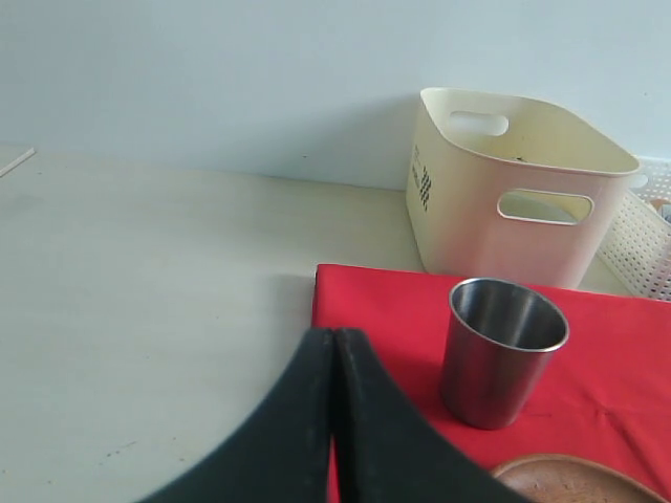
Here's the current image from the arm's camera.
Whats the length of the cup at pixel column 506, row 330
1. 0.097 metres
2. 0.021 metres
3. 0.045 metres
1. 0.097 metres
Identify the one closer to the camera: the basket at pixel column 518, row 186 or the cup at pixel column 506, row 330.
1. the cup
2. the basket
1. the cup
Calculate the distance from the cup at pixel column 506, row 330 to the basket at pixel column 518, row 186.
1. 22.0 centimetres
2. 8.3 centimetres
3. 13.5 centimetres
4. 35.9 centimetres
3. 13.5 centimetres
